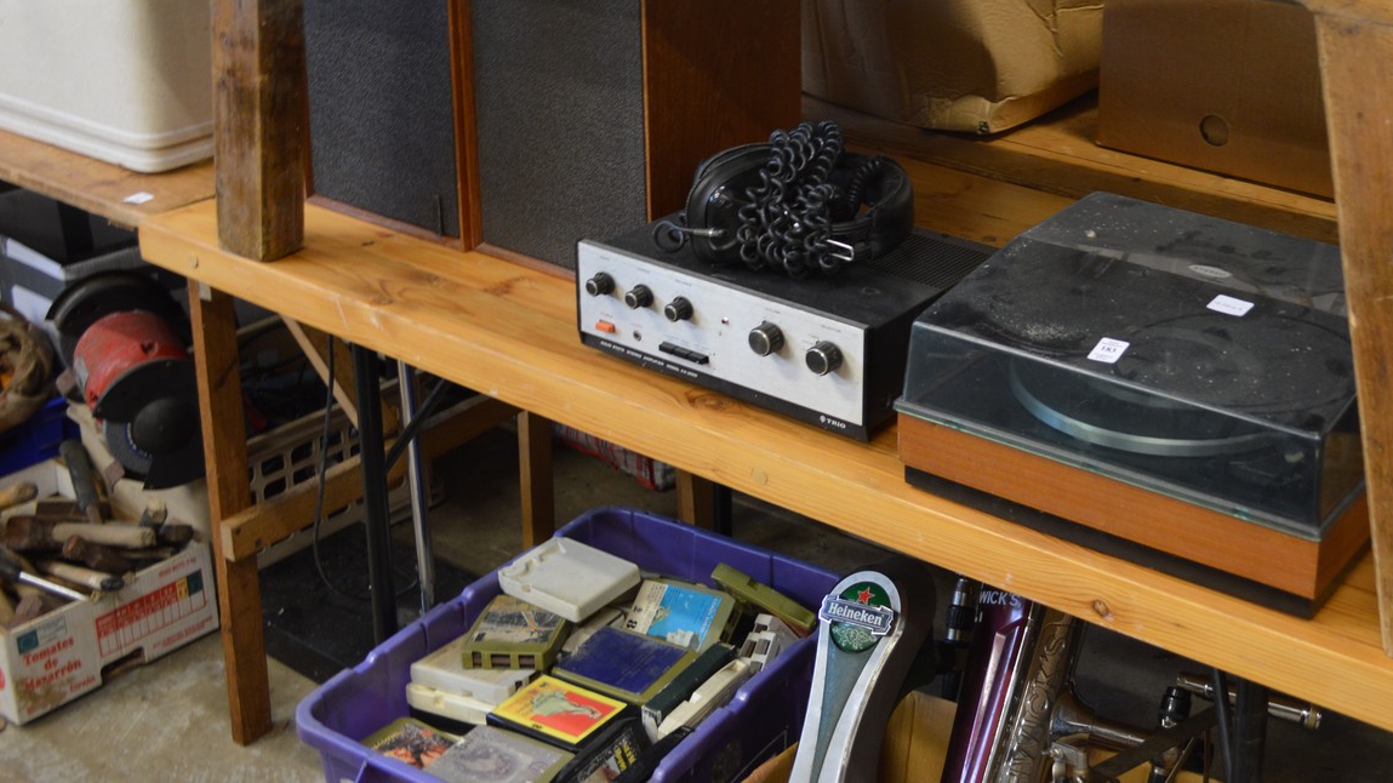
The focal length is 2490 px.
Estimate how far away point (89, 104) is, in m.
2.684
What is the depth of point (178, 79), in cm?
265.3
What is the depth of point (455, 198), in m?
2.436
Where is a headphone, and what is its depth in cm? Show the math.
Position in the image: (793, 204)
Edge pixels: (661, 221), (911, 194)
Apparent size = √((911 - 661)² + (221 - 194)²) = 251 px
Physical size ≈ 22.1 cm
Depth = focal length · physical size / apparent size = 2490 · 22.1 / 251 = 219.2 cm
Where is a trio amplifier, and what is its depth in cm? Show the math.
Position in the image: (769, 323)
Edge pixels: (576, 310), (909, 330)
Apparent size = √((909 - 576)² + (330 - 310)²) = 334 px
Physical size ≈ 28.7 cm
Depth = focal length · physical size / apparent size = 2490 · 28.7 / 334 = 214.0 cm
